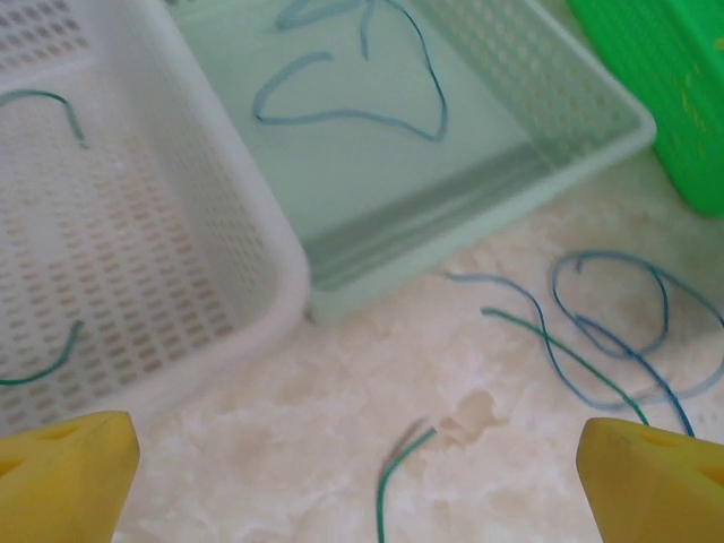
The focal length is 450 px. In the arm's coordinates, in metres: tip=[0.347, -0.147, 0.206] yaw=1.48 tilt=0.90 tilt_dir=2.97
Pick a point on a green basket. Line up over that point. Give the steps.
Green basket: at (662, 45)
Spot straight below the gripper: (325, 467)
Gap right in the image ≈ 0.240 m
Gap up in the image ≈ 0.291 m
Image right, in the arm's axes = (cos(yaw), sin(yaw)) = (cos(1.48), sin(1.48)) = (0.091, 0.996)
Image up, in the arm's axes = (-sin(yaw), cos(yaw)) = (-0.996, 0.091)
Move = gap right × image right + gap up × image up = 0.240 × (0.091, 0.996) + 0.291 × (-0.996, 0.091) = (-0.268, 0.266) m
New position = tip + move = (0.347, -0.147) + (-0.268, 0.266) = (0.079, 0.119) m
Distance to move = √((-0.268)² + 0.266²) = 0.378 m
Lined up to begin with (within 0.02 m)? 0.378 ≥ 0.02, so no
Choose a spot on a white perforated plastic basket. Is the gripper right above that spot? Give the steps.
White perforated plastic basket: at (149, 234)
Spot straight below the gripper: (325, 467)
Gap right in the image ≈ -0.129 m
Gap up in the image ≈ 0.147 m
Image right, in the arm's axes = (cos(yaw), sin(yaw)) = (cos(1.48), sin(1.48)) = (0.091, 0.996)
Image up, in the arm's axes = (-sin(yaw), cos(yaw)) = (-0.996, 0.091)
Move = gap right × image right + gap up × image up = -0.129 × (0.091, 0.996) + 0.147 × (-0.996, 0.091) = (-0.158, -0.115) m
New position = tip + move = (0.347, -0.147) + (-0.158, -0.115) = (0.189, -0.262) m
Distance to move = √((-0.158)² + (-0.115)²) = 0.195 m
Lined up (within 0.02 m)? 0.195 ≥ 0.02, so no
